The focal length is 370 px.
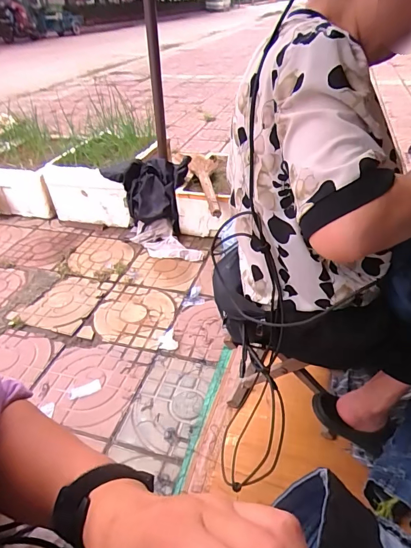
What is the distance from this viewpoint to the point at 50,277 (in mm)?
1607

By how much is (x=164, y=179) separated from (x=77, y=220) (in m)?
0.556

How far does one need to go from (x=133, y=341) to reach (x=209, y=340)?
0.261 meters

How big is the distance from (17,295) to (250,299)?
1161 mm

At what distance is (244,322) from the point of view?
73.8 centimetres

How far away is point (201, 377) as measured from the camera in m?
1.134

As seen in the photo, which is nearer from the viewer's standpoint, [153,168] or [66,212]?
[153,168]

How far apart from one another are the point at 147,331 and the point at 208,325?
0.218 meters

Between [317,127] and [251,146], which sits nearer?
[317,127]

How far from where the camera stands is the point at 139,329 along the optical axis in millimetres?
1318

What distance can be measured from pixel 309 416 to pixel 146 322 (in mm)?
638

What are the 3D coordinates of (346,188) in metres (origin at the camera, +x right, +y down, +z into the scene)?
(0.150, -0.091, 0.399)

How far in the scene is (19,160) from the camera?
215.8cm

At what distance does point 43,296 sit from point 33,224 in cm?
70.2

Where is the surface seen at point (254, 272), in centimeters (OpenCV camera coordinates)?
(9.0, -0.2, 68.5)

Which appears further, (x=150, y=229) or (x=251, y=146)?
(x=150, y=229)

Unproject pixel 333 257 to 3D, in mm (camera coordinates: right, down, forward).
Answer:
(147, -18, 428)

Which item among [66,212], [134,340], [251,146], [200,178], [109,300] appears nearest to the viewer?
[251,146]

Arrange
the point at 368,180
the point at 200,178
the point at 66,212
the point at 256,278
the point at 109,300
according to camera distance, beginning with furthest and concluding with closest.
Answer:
1. the point at 66,212
2. the point at 200,178
3. the point at 109,300
4. the point at 256,278
5. the point at 368,180

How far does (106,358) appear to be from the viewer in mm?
1213

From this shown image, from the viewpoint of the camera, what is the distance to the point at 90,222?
1962mm

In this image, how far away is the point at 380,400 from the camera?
0.833 metres

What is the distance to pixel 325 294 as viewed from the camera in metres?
0.607
